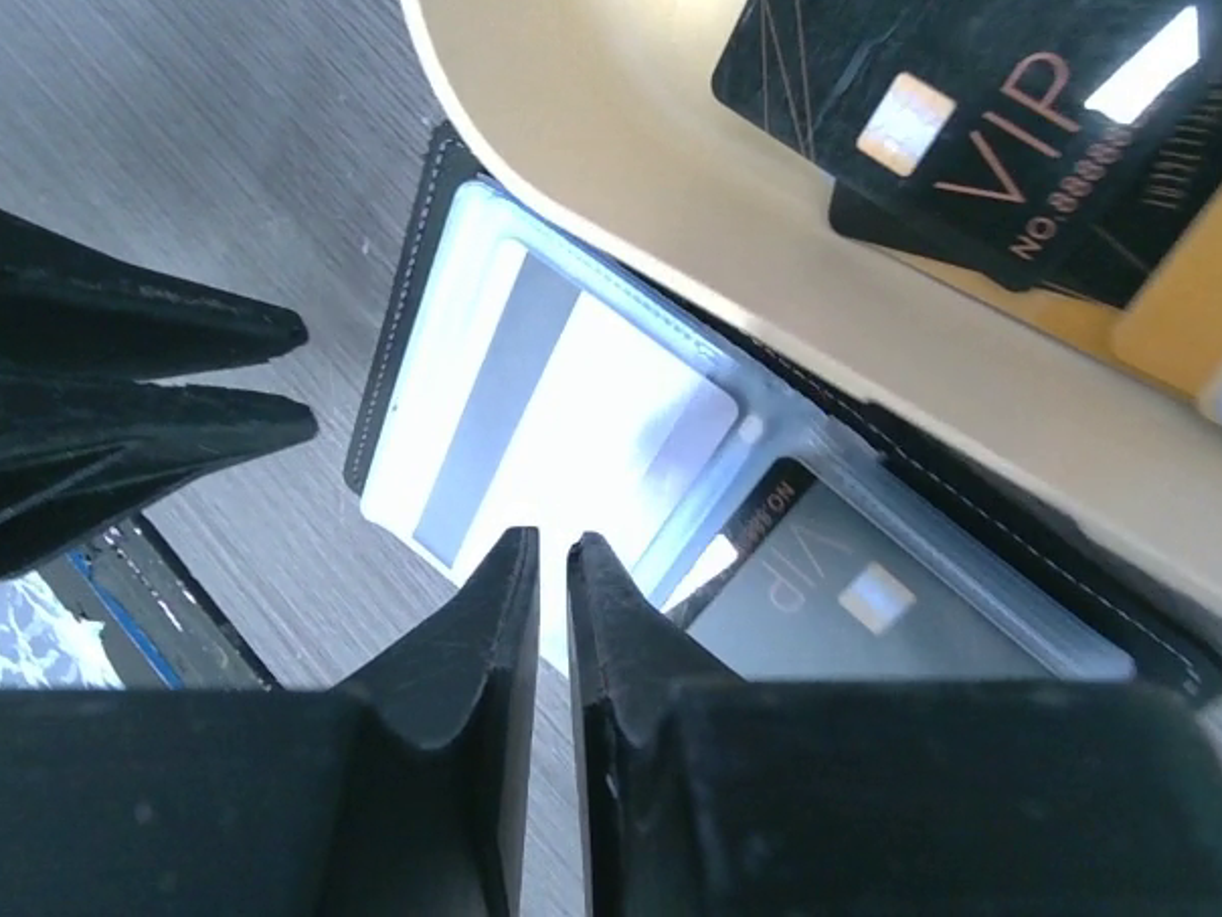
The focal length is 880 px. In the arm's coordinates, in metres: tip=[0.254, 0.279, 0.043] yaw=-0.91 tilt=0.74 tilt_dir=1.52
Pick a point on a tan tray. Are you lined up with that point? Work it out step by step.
Tan tray: pixel (567, 35)
Spot straight below the gripper: (620, 494)
Error right in the image ≈ -0.003 m
Error up in the image ≈ 0.079 m
Image right, in the arm's axes = (cos(yaw), sin(yaw)) = (cos(-0.91), sin(-0.91)) = (0.614, -0.790)
Image up, in the arm's axes = (-sin(yaw), cos(yaw)) = (0.790, 0.614)
Move = error right × image right + error up × image up = -0.003 × (0.614, -0.790) + 0.079 × (0.790, 0.614) = (0.061, 0.051) m
Target = tip + move = (0.254, 0.279) + (0.061, 0.051) = (0.315, 0.330) m
Distance to move = √(0.061² + 0.051²) = 0.080 m
Lined up (within 0.02 m)? 0.080 ≥ 0.02, so no
